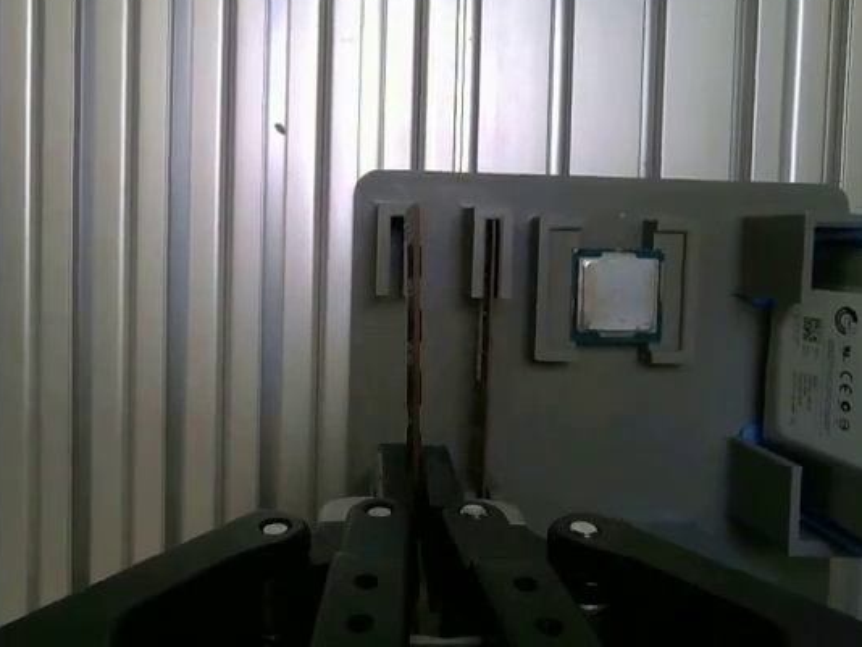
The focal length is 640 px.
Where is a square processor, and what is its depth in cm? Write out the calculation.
Pixel: (617, 308)
Edge pixels: (616, 344), (618, 251)
Span in the image = sqrt((618 - 616)^2 + (344 - 251)^2) = 93 px
True span: about 3.7 cm
Distance = focal length * true span / span in the image = 640 * 3.7 / 93 = 25.5 cm
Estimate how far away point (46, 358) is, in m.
0.266
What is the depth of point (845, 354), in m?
0.220
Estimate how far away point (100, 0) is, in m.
0.262
